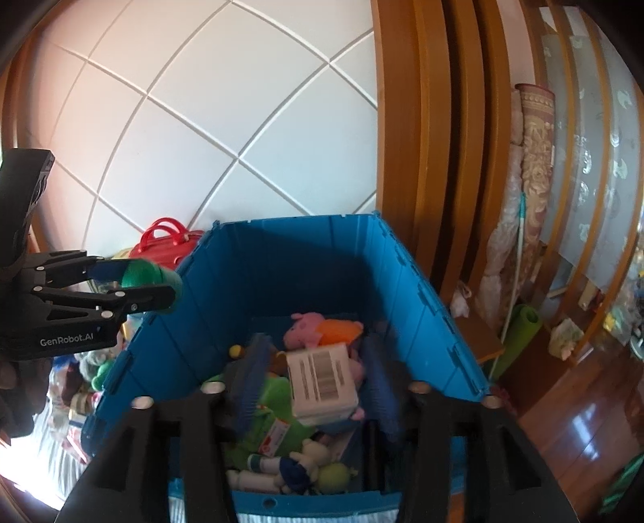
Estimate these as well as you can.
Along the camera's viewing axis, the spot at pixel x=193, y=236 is 683 mm out.
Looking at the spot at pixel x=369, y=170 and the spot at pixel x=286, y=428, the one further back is the spot at pixel x=369, y=170.
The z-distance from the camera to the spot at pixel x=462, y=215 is 741 mm.
